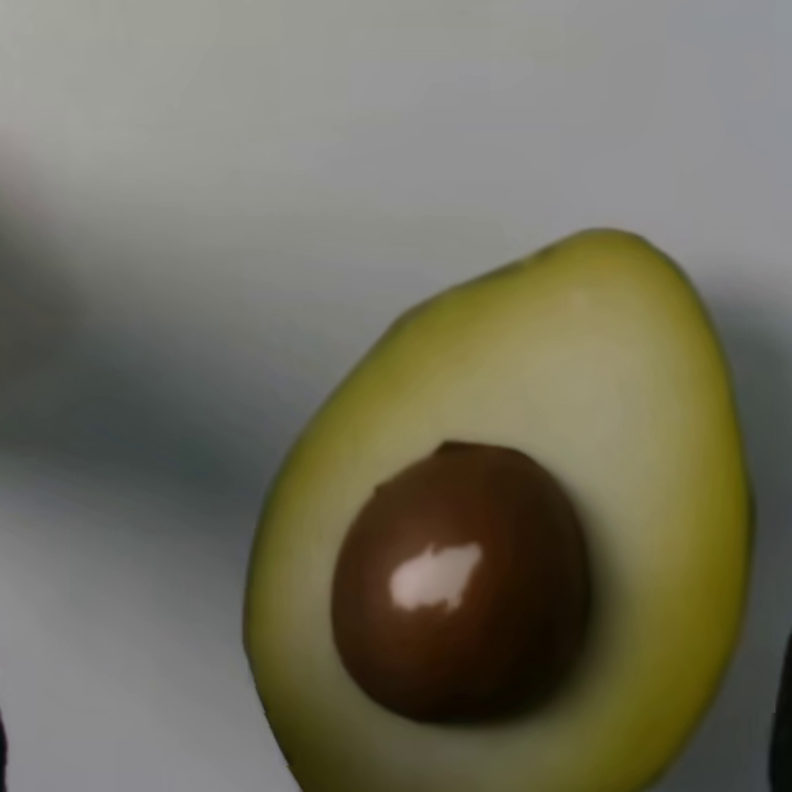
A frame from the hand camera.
by how far is the fruit near x=497, y=581 above or below the gripper axis in the wrist cam image
Report lengths in centimetres. 0.3 centimeters up.
If the gripper were to line up with the fruit near x=497, y=581, would it shift left or right? Right.
How far does the hand have to reach forward to get level with the fruit near x=497, y=581? Report lengths in centimetres. 1.1 centimeters.
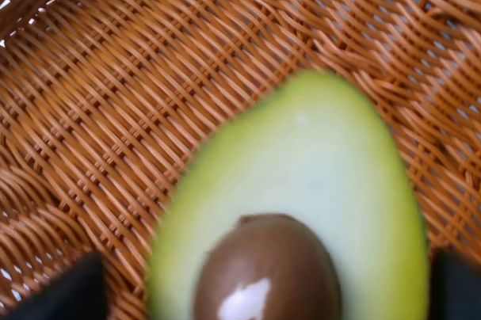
by how far is the basket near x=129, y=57 above or below the gripper axis in the wrist cam image
Report lengths in centimetres. 2.3 centimeters up.
If the gripper were to line up with the basket, would it shift left or right? Left.
How far does the hand have to reach forward to get level with the basket? Report lengths in centimetres. 13.3 centimeters.
